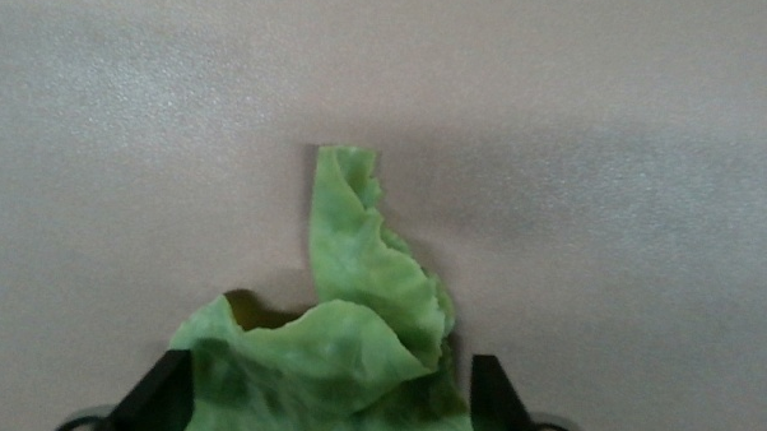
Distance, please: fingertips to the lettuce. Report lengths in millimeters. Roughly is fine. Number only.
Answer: 25
